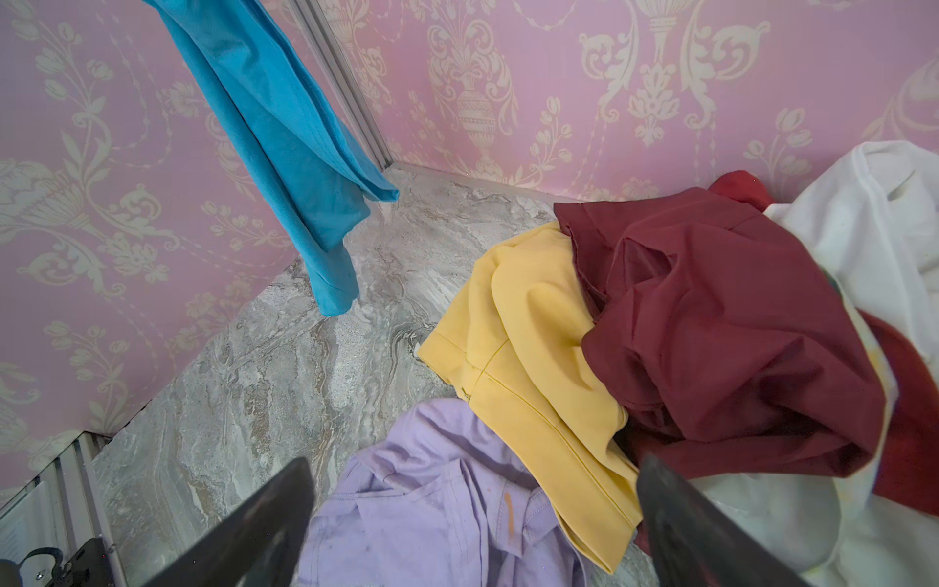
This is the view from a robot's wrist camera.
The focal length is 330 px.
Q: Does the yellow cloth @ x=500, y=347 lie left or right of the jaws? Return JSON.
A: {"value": "right"}
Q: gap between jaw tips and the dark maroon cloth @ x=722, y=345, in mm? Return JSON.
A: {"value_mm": 190}
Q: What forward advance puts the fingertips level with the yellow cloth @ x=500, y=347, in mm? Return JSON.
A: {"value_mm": 218}
